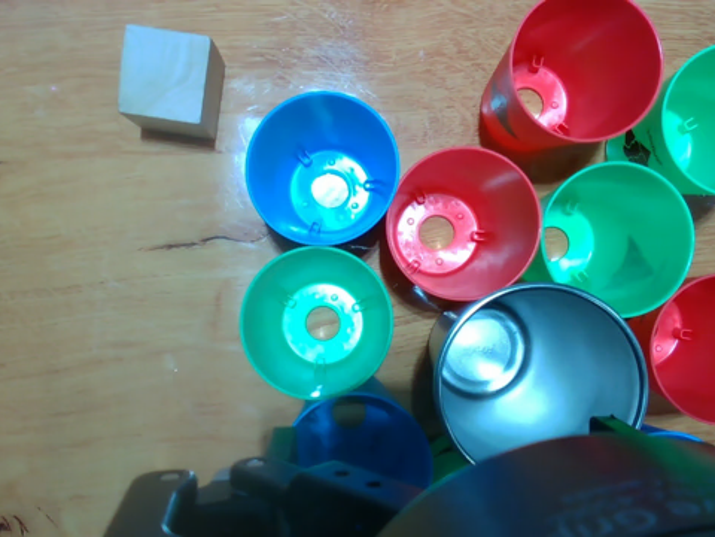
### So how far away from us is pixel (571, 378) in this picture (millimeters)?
366

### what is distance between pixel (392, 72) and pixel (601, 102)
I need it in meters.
0.125

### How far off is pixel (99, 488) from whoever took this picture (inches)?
16.6

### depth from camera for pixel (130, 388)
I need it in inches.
16.6

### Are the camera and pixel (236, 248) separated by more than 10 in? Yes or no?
yes

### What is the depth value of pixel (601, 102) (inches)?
15.4

